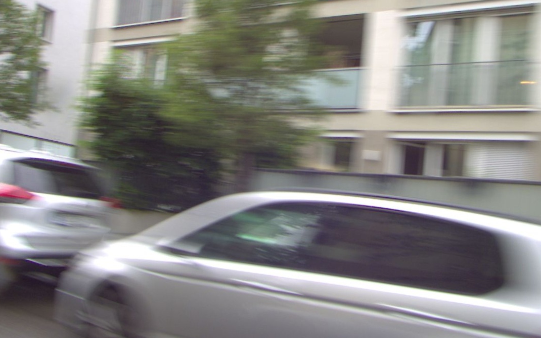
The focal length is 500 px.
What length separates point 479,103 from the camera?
11.1 m

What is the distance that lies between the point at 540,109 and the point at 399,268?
872 centimetres

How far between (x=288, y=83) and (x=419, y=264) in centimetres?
575

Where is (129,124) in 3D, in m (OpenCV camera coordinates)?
(-2.89, -0.88, 10.67)

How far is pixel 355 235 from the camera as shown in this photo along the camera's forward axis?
11.0 ft

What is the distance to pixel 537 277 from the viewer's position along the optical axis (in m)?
2.78

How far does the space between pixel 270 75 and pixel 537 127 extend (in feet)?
19.1

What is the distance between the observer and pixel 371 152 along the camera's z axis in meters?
11.9

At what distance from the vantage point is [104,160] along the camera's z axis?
410 inches

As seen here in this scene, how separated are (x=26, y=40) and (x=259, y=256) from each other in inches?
503

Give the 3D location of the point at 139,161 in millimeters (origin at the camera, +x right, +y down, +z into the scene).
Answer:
(-2720, -132, 10750)

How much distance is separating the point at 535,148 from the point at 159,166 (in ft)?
26.3

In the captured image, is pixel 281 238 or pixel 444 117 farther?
pixel 444 117

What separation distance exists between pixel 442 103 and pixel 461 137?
971mm

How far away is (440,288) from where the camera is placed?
9.67 feet

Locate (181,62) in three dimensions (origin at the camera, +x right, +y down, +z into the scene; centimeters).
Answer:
(-146, -169, 857)

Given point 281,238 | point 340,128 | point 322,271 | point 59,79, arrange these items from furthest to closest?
point 59,79 → point 340,128 → point 281,238 → point 322,271

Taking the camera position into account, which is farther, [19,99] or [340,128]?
[19,99]

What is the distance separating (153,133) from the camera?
36.5ft

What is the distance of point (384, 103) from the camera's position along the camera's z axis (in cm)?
1198

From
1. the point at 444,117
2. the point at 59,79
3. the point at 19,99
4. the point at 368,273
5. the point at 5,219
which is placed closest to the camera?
the point at 368,273

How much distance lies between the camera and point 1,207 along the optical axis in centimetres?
554

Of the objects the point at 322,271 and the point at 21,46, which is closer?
the point at 322,271
